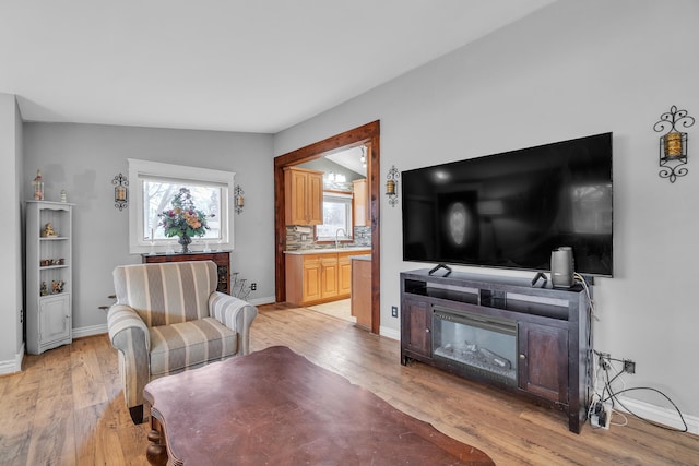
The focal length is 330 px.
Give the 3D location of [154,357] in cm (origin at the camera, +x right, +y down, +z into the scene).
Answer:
(-123, 78, 210)

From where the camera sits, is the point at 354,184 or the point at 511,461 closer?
the point at 511,461

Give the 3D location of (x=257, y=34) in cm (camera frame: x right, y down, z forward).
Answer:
(-69, -150, 251)

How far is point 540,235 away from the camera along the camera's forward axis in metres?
2.35

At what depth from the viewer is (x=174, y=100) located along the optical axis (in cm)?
356

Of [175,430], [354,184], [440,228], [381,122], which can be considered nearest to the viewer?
[175,430]

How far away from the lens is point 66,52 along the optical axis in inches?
97.9

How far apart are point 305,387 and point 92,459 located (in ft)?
4.08

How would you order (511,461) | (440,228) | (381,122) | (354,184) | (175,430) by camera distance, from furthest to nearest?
(354,184)
(381,122)
(440,228)
(511,461)
(175,430)

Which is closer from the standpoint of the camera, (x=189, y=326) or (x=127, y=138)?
(x=189, y=326)

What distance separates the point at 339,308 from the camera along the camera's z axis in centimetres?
507

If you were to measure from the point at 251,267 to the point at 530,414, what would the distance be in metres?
4.18

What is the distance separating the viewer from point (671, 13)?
1983mm

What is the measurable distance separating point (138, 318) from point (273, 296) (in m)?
3.26

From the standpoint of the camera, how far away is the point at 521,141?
2623mm

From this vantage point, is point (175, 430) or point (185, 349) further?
point (185, 349)

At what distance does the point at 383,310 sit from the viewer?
373 centimetres

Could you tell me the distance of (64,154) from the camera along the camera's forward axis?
12.5 ft

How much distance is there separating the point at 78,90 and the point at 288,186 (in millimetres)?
2914

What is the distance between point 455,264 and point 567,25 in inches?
75.4

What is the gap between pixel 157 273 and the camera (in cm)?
275

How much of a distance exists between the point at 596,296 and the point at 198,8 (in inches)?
128

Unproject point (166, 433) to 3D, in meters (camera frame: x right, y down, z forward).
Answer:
(-0.68, 0.75, 1.24)
